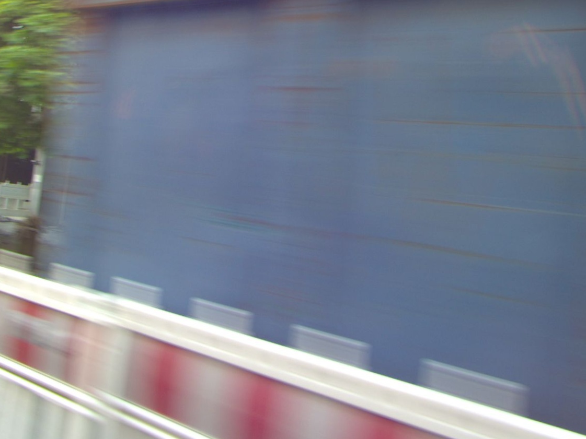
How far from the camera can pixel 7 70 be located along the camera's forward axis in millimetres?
5111

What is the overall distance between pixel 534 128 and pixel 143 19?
4.64 feet

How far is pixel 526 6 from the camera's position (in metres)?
1.30

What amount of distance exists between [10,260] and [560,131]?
29.5 ft

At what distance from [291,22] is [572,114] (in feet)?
2.60

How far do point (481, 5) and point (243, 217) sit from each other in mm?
958

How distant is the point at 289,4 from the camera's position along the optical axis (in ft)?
4.75

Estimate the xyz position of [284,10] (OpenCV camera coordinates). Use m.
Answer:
(-0.03, -0.59, 1.48)

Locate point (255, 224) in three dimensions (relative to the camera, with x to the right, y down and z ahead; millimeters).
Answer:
(-137, 17, 1784)

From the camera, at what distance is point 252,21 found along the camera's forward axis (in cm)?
167

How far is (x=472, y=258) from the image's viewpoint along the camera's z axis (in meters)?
1.52

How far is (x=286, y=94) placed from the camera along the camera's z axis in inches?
68.0

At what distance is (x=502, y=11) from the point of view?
1328 mm

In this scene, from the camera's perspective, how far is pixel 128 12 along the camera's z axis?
1956 millimetres

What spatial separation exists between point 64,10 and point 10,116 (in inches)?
159

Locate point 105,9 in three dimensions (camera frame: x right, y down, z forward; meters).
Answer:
(-0.75, -0.81, 1.96)

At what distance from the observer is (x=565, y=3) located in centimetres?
127
